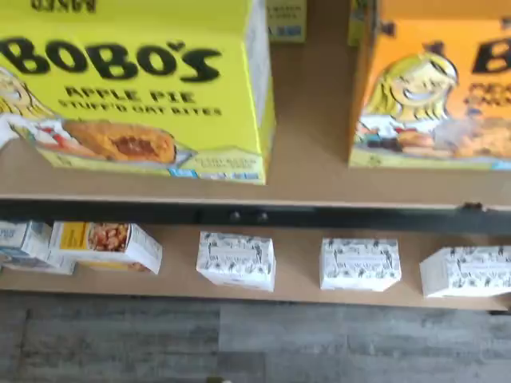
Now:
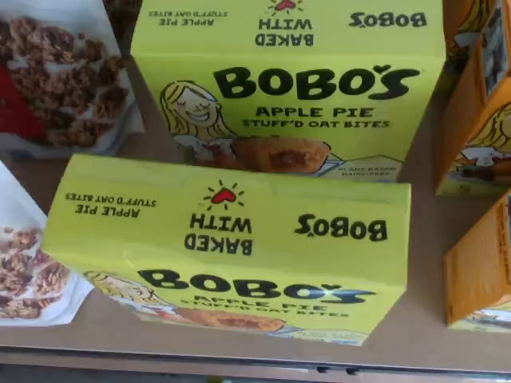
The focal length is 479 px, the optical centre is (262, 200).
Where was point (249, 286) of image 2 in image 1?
[105, 59]
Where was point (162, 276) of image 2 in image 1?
[20, 52]
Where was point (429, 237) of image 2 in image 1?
[339, 85]
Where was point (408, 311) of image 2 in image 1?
[312, 153]
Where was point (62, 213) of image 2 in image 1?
out of view
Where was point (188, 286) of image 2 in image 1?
[51, 68]
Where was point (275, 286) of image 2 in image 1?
[129, 55]
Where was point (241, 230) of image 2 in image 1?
out of view
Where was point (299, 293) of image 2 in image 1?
[155, 67]
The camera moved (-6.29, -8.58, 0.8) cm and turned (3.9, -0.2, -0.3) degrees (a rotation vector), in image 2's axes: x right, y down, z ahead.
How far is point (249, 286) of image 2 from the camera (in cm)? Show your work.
In image 1: (105, 59)
Lens distortion: small
Without the rotation = (105, 59) rotated by (-3.9, 0.2, 0.3) degrees = (110, 93)
Disparity in y = 93 - 286 = -193 px
Pixels from centre = 93 - 200 = -107 px
Depth = (focal length * move down - pixels from centre * move ahead) / disparity = (479 * (-8.58) - (-107) * 0.8) / (-193) = (-4109.82 - (-85.6)) / (-193) = -4024.22 / (-193) = 20.9 cm
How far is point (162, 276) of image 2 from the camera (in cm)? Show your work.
In image 1: (20, 52)
Lens distortion: small
Without the rotation = (20, 52) rotated by (-3.9, 0.2, 0.3) degrees = (27, 86)
Disparity in y = 86 - 276 = -190 px
Pixels from centre = 86 - 200 = -114 px
Depth = (focal length * move down - pixels from centre * move ahead) / disparity = (479 * (-8.58) - (-114) * 0.8) / (-190) = (-4109.82 - (-91.2)) / (-190) = -4018.62 / (-190) = 21.2 cm
